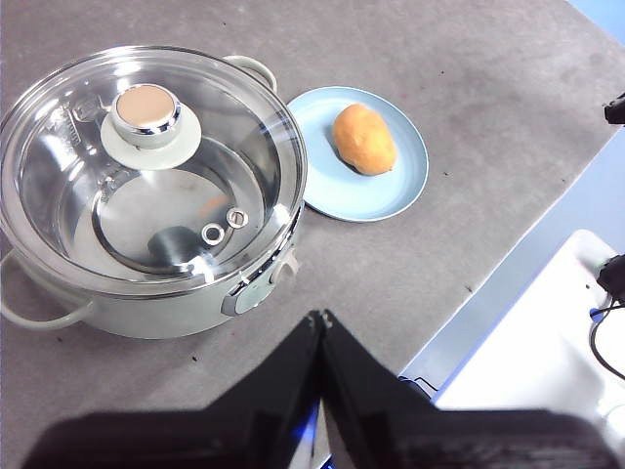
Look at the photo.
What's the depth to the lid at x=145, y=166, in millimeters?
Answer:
327 mm
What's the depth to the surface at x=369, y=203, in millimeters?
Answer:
543 mm
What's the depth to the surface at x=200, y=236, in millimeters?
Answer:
397 mm
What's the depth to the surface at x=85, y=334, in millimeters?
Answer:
422 mm
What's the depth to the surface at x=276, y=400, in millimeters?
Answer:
82 mm
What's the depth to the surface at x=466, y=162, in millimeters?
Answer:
610 mm
